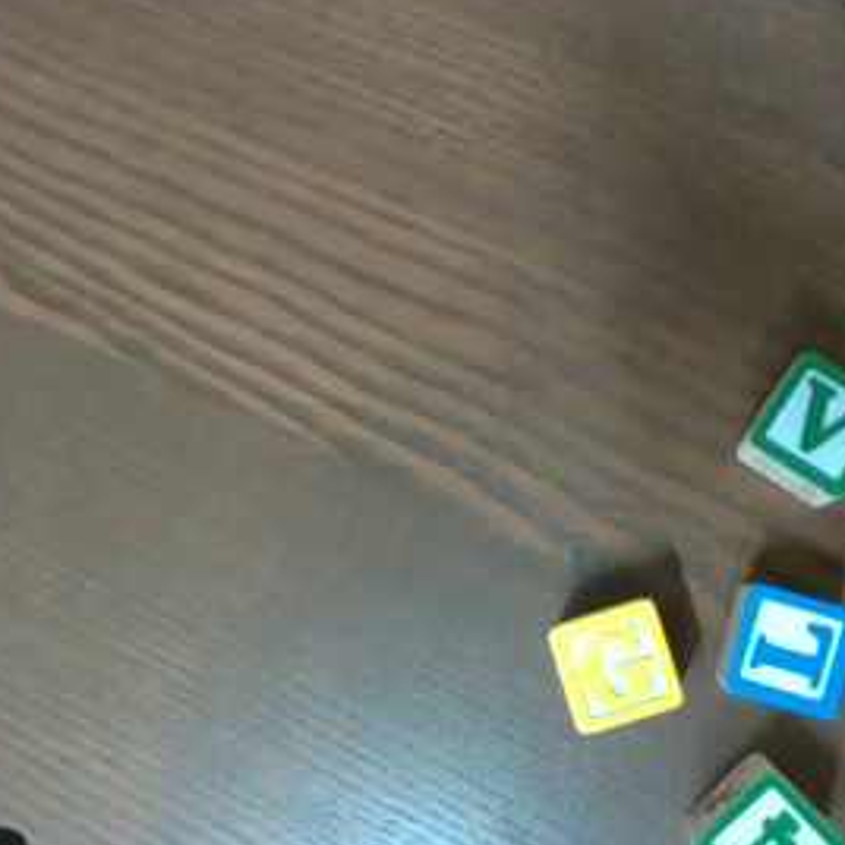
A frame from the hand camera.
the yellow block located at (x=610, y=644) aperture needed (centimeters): 3.0
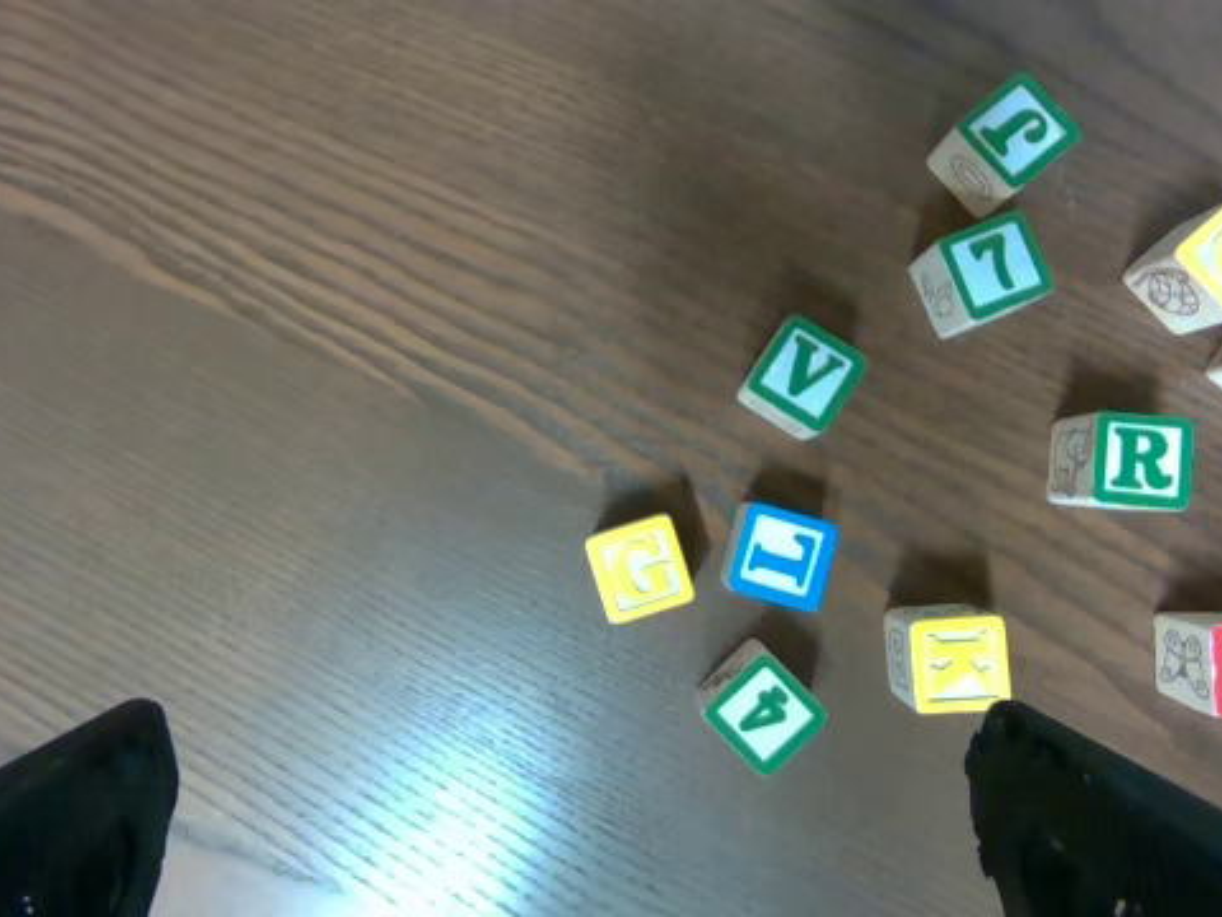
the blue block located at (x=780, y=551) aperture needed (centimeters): 3.2
